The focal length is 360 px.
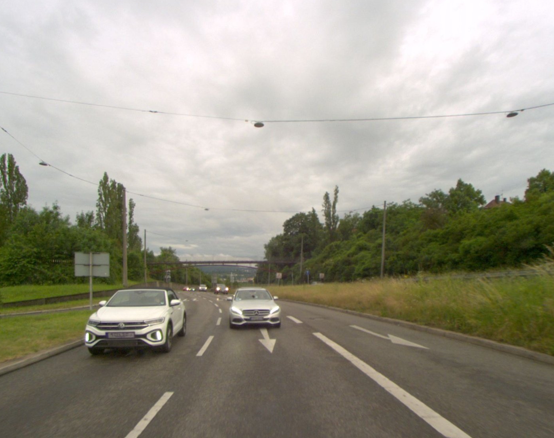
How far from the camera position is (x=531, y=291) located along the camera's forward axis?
9.80 metres

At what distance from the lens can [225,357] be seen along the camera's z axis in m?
7.83

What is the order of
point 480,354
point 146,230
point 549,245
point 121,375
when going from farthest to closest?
point 146,230 → point 549,245 → point 480,354 → point 121,375

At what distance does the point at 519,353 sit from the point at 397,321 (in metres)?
6.37

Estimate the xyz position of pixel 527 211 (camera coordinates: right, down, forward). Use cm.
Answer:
(2559, -47, 3812)

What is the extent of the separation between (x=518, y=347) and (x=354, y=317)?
10021mm

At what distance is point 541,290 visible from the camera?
963 centimetres

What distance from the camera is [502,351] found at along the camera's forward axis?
25.0 feet

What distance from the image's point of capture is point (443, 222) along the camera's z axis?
49532mm

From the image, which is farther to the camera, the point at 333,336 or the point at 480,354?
the point at 333,336

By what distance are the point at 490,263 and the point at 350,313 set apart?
901 inches

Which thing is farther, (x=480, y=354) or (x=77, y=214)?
(x=77, y=214)

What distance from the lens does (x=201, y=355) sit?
7.98m

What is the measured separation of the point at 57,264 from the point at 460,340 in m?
41.6

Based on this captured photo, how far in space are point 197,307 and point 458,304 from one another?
18.6 m

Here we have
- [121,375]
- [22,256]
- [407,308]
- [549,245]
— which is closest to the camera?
[121,375]

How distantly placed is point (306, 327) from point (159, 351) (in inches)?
281

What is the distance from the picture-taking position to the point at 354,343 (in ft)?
32.4

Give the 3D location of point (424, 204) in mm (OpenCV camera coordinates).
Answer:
(29982, -2360, 75834)

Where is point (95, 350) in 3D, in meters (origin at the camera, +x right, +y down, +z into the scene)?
(-3.80, 2.73, 7.05)

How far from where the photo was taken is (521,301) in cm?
971

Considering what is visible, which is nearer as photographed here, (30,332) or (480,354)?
(480,354)

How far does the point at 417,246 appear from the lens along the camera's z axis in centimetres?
4598
